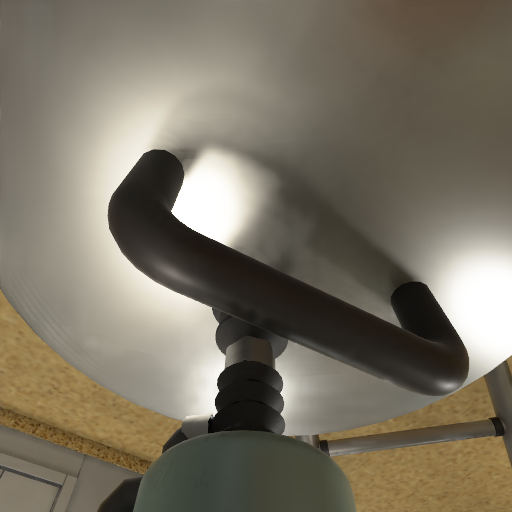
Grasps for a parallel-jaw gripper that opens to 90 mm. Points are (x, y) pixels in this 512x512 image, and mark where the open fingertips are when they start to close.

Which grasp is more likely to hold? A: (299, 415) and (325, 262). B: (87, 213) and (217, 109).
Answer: B

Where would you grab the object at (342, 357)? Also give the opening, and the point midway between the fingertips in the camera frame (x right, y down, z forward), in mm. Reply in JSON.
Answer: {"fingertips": [[358, 371], [405, 187]], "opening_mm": 59, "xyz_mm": [33, 10, 109]}

